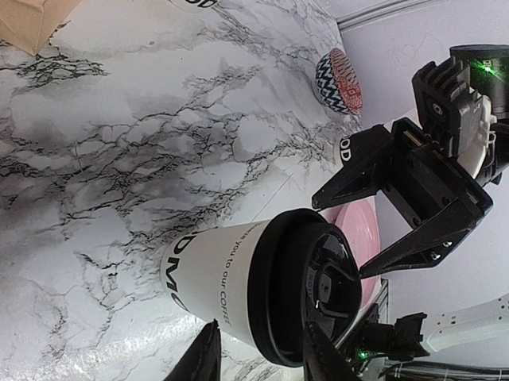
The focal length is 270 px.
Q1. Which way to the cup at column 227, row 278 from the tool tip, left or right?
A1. left

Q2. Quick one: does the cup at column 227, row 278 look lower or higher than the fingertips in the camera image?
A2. higher

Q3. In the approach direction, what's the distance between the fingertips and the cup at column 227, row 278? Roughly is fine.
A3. 4 cm

